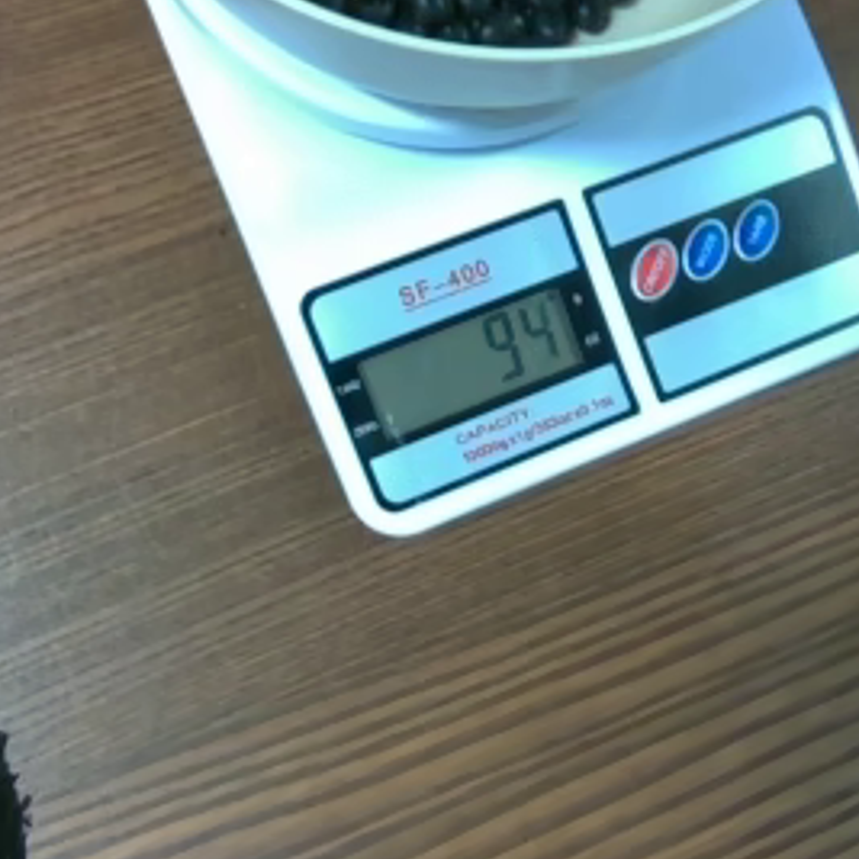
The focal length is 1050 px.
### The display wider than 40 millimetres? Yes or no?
no

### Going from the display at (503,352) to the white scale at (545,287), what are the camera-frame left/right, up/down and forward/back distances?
right 10 millimetres, up 16 millimetres, forward 1 millimetre

